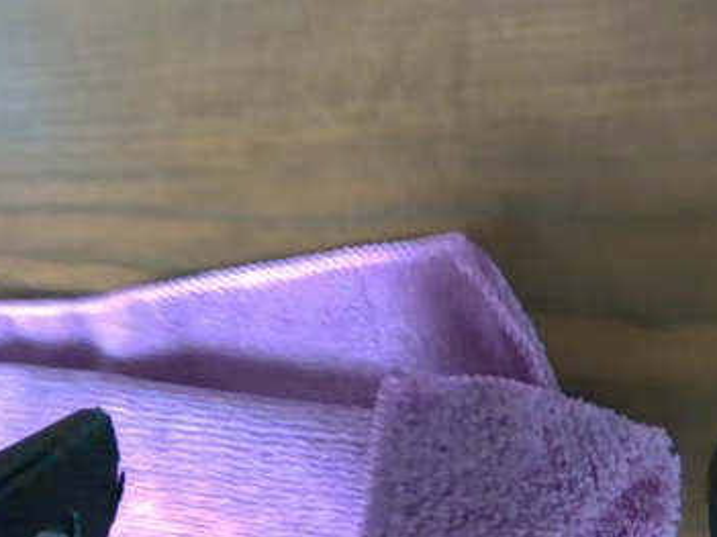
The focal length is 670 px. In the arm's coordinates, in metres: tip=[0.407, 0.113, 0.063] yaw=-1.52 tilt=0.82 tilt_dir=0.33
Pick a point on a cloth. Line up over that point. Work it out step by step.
Cloth: pixel (237, 376)
Spot straight below the gripper: (462, 475)
Error right in the picture ≈ -0.071 m
Error up in the picture ≈ 0.026 m
Picture right, in the arm's axes = (cos(yaw), sin(yaw)) = (cos(-1.52), sin(-1.52)) = (0.051, -0.999)
Picture up, in the arm's axes = (-sin(yaw), cos(yaw)) = (0.999, 0.051)
Move = error right × picture right + error up × picture up = -0.071 × (0.051, -0.999) + 0.026 × (0.999, 0.051) = (0.022, 0.072) m
Target = tip + move = (0.407, 0.113) + (0.022, 0.072) = (0.429, 0.185) m
Length of the move = √(0.022² + 0.072²) = 0.075 m
Already lined up (within 0.02 m)? 0.075 ≥ 0.02, so no
